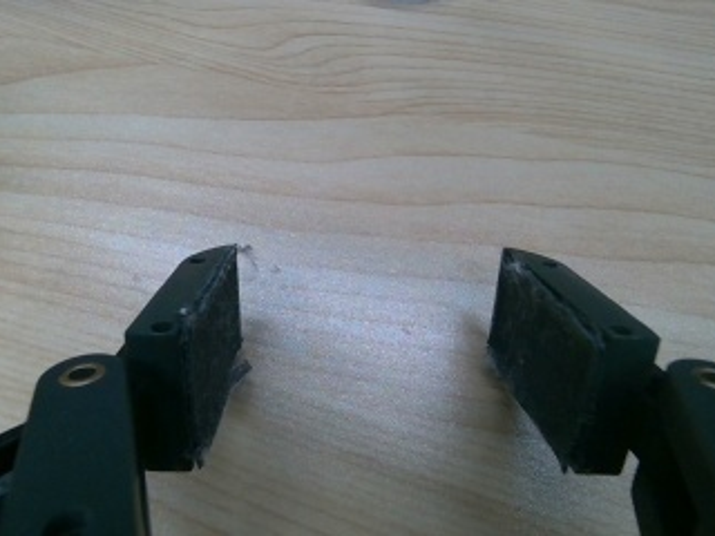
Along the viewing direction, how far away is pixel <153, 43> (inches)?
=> 6
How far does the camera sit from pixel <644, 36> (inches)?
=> 7
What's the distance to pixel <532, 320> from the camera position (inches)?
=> 3
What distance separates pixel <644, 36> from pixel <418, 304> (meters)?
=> 0.13
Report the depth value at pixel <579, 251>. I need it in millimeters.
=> 124
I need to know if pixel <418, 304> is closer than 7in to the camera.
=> yes
